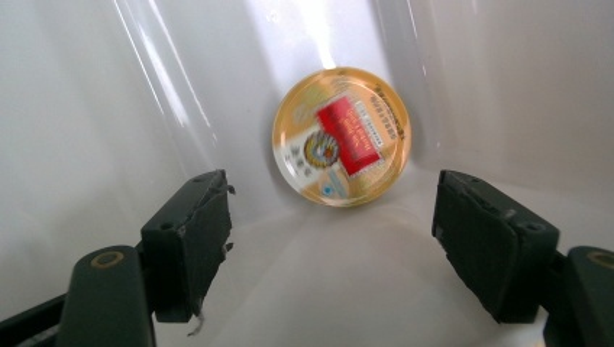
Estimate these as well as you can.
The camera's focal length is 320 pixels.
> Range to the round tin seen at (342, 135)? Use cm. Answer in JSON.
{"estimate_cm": 16.0}
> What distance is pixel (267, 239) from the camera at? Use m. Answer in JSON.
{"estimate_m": 0.184}
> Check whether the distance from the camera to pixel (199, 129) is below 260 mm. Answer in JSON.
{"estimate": true}
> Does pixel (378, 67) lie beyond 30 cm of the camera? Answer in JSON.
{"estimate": false}
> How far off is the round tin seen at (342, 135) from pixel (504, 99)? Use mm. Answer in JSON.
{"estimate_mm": 109}
